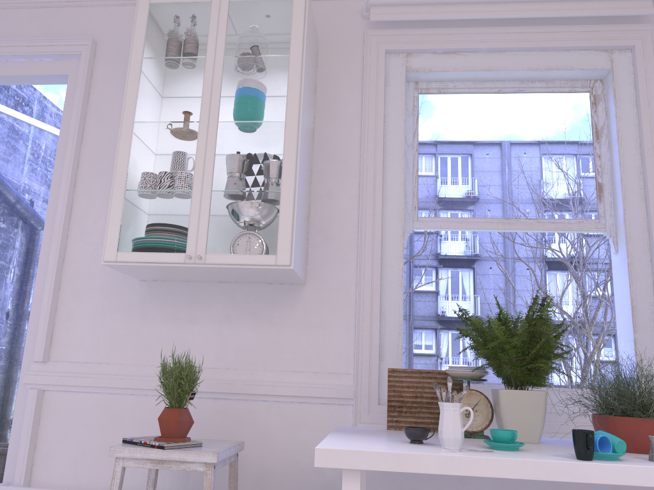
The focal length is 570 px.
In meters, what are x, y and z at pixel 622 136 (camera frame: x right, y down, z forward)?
(1.43, -0.52, 2.74)

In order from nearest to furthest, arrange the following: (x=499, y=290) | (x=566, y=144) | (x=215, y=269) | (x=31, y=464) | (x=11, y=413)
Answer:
(x=215, y=269) < (x=31, y=464) < (x=566, y=144) < (x=11, y=413) < (x=499, y=290)

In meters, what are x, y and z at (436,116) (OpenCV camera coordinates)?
(0.58, -0.68, 2.98)

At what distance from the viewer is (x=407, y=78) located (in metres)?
3.00

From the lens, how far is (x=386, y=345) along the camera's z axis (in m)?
2.62

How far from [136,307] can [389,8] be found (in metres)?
1.96

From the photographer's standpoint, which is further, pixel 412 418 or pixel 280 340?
pixel 280 340

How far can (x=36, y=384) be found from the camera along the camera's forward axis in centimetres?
268

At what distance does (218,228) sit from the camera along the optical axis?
2.38 meters

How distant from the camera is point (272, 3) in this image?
2605 millimetres

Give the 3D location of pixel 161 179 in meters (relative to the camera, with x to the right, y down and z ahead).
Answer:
(-0.71, -0.28, 2.45)

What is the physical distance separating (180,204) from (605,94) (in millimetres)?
2192

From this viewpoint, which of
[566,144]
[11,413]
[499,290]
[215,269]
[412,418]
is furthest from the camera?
[499,290]

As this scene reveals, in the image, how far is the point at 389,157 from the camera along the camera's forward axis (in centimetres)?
284

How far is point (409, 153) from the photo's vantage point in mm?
2932

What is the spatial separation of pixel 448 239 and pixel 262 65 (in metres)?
3.94

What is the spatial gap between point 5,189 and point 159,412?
201 centimetres

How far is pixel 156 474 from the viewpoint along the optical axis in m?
2.33

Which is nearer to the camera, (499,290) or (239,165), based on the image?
(239,165)

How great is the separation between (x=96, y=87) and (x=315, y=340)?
5.92 ft

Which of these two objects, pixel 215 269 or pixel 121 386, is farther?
pixel 121 386

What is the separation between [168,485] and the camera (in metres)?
2.54

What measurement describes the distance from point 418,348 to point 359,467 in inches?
174
